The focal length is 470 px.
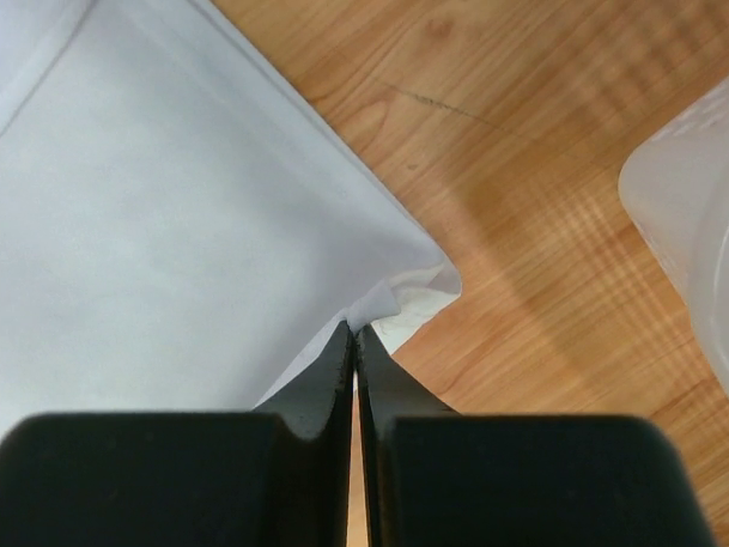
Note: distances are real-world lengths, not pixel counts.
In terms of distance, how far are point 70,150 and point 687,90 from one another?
0.763 feet

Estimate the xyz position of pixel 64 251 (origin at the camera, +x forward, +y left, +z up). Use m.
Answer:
(0.182, 0.120, 0.009)

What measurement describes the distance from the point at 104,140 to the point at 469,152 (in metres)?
0.137

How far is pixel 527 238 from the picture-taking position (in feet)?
0.626

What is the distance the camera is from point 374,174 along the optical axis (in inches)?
7.03

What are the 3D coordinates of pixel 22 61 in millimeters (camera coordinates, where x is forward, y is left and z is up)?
(159, 119, 74)

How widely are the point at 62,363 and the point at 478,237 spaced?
0.608 ft

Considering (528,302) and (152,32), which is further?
(528,302)

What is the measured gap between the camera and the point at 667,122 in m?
0.178

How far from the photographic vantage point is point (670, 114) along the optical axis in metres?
0.177

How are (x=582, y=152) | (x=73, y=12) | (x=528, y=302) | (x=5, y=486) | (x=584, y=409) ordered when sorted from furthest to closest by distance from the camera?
(x=584, y=409)
(x=528, y=302)
(x=582, y=152)
(x=73, y=12)
(x=5, y=486)

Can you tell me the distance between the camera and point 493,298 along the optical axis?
0.199 metres

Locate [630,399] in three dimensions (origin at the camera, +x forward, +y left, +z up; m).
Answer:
(0.221, -0.127, -0.060)

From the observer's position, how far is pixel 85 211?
0.177 m

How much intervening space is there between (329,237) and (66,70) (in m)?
0.110

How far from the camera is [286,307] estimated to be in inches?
7.60

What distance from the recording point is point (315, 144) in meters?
0.173

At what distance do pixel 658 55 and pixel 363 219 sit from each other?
12.4 cm

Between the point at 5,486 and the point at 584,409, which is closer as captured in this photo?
the point at 5,486

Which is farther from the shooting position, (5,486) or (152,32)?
(152,32)

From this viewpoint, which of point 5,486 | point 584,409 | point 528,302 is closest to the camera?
point 5,486

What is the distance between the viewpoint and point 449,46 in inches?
6.50

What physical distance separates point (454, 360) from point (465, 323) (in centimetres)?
1.9
